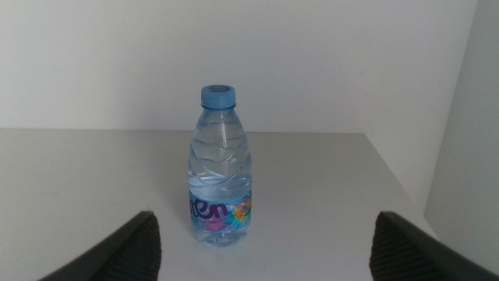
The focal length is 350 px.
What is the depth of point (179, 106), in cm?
64.3
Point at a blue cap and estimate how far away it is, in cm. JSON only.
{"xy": [217, 94], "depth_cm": 31.9}
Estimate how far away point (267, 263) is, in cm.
35.7
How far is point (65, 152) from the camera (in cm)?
56.9
